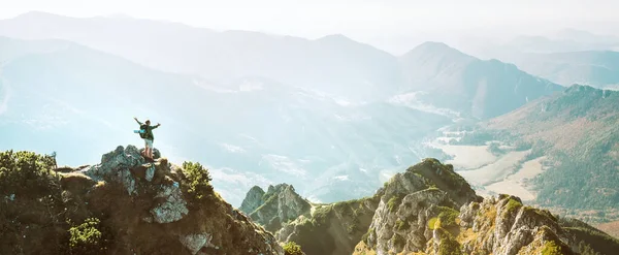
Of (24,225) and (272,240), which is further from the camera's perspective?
(272,240)

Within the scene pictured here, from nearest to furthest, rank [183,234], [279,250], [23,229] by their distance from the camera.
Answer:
1. [23,229]
2. [183,234]
3. [279,250]

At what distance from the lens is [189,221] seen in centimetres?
4806

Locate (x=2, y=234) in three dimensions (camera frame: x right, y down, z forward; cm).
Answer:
(-2928, 1023, 3641)

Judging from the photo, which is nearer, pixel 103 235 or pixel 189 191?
pixel 103 235

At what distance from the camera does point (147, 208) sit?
4569 cm

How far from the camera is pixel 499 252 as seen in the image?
7212 cm

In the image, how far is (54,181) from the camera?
42812mm

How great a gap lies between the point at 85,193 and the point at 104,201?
7.73ft

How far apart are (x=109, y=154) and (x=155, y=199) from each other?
342 inches

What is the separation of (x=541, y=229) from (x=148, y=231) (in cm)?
6216

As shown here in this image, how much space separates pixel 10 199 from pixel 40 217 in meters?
3.26

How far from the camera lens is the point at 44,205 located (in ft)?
132

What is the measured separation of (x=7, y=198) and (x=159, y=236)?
15.4 meters

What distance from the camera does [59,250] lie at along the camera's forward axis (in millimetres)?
38406

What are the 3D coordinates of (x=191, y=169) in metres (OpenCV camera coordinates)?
(-16.37, 5.86, 52.91)

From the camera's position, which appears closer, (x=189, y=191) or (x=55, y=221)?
(x=55, y=221)

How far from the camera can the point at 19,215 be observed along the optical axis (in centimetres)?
3834

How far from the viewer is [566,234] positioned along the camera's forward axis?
7369 centimetres

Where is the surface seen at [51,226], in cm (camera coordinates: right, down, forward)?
(-2687, 1030, 3969)

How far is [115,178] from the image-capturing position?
4634 cm

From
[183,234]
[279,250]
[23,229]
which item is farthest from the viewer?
[279,250]

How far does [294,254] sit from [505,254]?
3826 centimetres
